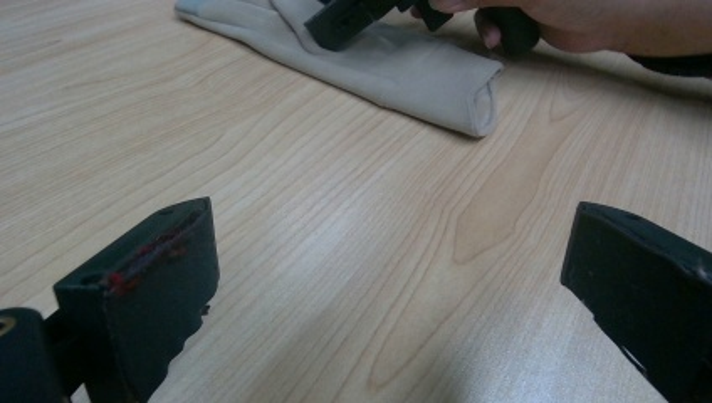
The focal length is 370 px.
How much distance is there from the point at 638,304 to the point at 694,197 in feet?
0.538

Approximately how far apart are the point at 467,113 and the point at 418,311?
0.116 metres

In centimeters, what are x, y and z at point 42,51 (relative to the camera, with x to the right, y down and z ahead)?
(-19.7, -9.5, 22.7)

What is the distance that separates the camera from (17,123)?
7.15 inches

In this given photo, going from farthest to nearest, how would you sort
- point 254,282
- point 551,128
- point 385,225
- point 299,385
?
point 551,128, point 385,225, point 254,282, point 299,385

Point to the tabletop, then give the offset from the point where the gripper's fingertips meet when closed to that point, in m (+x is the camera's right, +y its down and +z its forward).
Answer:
[336,219], offset (-0.018, 0.000, 0.044)

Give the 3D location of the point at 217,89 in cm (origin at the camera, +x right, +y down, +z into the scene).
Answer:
(-8.2, -6.6, 21.4)

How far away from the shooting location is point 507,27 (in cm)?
23.9

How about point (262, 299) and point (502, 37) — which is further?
point (502, 37)

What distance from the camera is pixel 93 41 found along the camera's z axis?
0.241 meters

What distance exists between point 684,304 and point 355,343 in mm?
89

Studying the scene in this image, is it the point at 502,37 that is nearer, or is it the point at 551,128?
the point at 551,128

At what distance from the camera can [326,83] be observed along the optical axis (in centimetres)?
22.8

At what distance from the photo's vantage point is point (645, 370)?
70mm

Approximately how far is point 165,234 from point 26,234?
11.9 centimetres

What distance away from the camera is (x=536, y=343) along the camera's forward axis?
127 mm

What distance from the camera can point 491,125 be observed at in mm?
207

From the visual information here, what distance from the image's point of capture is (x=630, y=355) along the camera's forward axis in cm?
7.3
